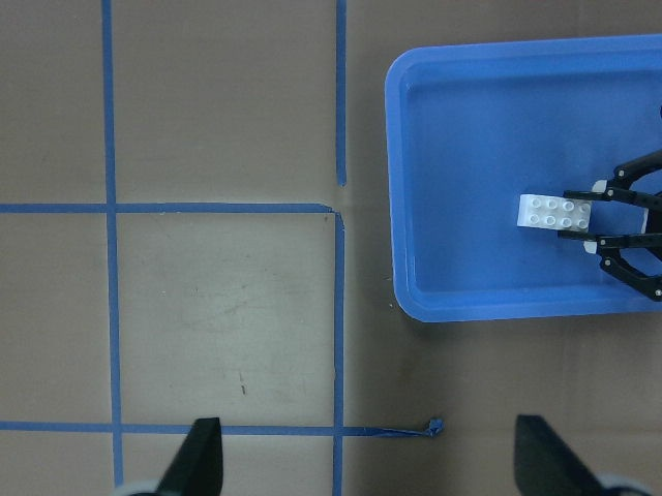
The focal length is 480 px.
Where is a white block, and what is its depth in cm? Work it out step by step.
Position in the image: (543, 212)
Edge pixels: (519, 209), (588, 217)
Size in the image = √((588 - 519)² + (217 - 209)²) = 69 px
Real size ≈ 6.7 cm
Distance = focal length × real size / size in the image = 480 × 6.7 / 69 = 46.6 cm
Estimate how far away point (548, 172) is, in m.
0.491
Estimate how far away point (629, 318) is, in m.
0.500
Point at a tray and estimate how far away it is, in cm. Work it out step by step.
Position in the image: (492, 123)
Edge pixels: (522, 42), (535, 317)
Size in the image = √((535 - 522)² + (317 - 42)²) = 275 px
Real size ≈ 26.5 cm
Distance = focal length × real size / size in the image = 480 × 26.5 / 275 = 46.3 cm
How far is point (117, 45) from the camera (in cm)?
49.7
